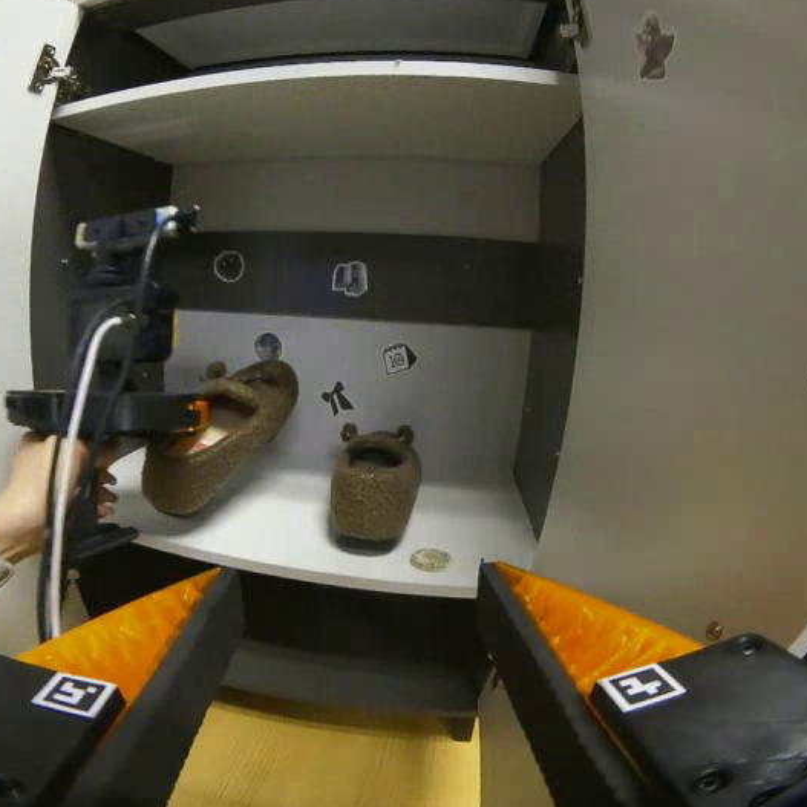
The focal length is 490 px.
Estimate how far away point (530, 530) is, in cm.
44.6
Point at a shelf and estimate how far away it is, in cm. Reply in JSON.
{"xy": [274, 526], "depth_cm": 44.6}
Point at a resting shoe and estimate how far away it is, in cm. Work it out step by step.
Position in the image: (374, 490)
Edges: (329, 489), (418, 489)
Size in pixels = 418 - 329 = 89 px
True size: about 8.2 cm
Depth = focal length * true size / size in pixels = 490 * 8.2 / 89 = 45.1 cm
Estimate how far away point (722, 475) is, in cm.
13.7
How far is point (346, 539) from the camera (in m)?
0.430
